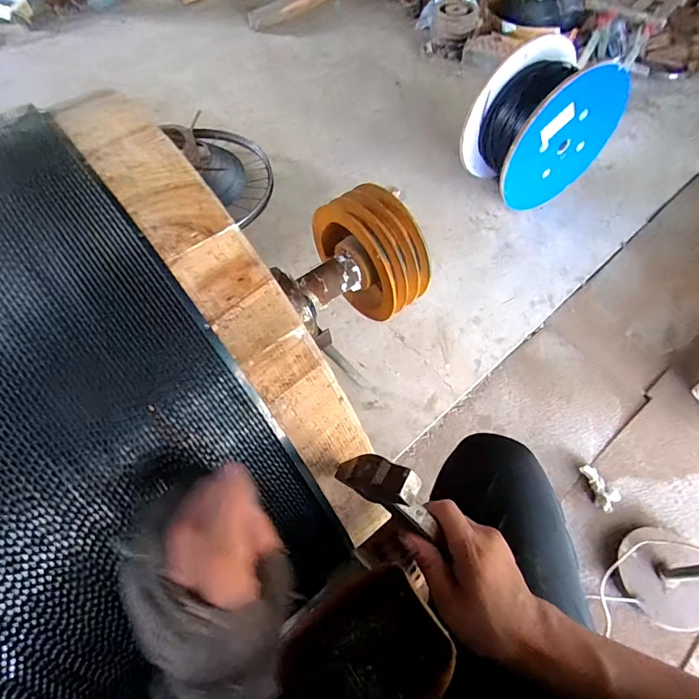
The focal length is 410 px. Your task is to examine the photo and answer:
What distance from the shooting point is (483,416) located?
39.36 inches

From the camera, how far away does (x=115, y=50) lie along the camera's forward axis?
2041 mm

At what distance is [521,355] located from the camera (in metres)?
1.104

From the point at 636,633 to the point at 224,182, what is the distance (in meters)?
1.517

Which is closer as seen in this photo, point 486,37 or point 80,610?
point 80,610

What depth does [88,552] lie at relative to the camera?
0.882 ft

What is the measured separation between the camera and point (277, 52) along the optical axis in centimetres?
205.6

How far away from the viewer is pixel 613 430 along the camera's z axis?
3.173 feet

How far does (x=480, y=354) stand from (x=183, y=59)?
2.023 m

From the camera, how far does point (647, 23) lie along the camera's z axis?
155.2 cm

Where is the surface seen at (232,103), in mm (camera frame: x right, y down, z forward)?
(-505, -1062, 1787)

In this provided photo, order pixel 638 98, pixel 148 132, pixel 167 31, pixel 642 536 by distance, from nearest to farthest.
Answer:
pixel 148 132 → pixel 642 536 → pixel 638 98 → pixel 167 31

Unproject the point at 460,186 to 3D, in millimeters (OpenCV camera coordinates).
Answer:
(376, -550, 1397)

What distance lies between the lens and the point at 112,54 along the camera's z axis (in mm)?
2027

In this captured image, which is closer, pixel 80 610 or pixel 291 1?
pixel 80 610

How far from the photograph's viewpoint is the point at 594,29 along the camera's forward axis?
66.06 inches

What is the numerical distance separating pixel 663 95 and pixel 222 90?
6.229 ft

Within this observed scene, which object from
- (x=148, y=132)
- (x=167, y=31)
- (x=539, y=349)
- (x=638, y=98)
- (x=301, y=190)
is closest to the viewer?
(x=148, y=132)

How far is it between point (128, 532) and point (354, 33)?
2.554 metres

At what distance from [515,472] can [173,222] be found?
19.45 inches

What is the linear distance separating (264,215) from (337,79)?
0.980 meters

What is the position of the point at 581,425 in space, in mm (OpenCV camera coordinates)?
(544, 179, 970)

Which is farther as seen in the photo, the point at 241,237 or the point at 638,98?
the point at 638,98
